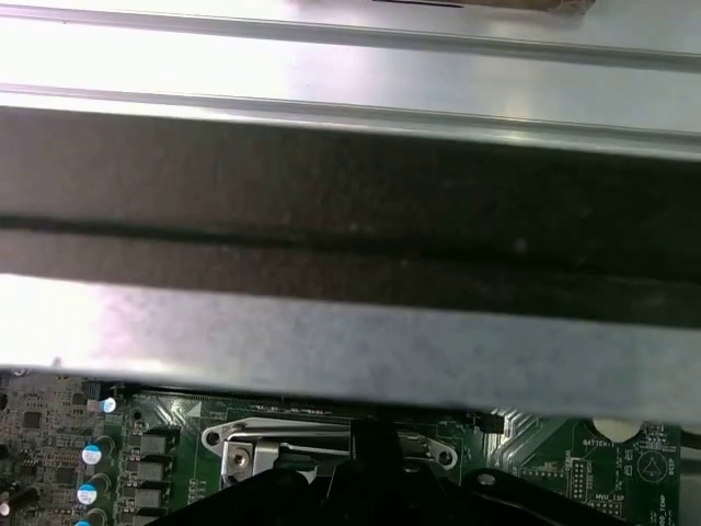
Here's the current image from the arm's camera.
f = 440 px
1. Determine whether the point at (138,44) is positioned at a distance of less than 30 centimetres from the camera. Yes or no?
Yes.
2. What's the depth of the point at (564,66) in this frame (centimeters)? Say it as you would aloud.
Twenty-one centimetres.
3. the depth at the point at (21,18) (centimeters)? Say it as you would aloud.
Twenty-one centimetres.
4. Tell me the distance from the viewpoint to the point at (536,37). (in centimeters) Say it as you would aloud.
Twenty-one centimetres.
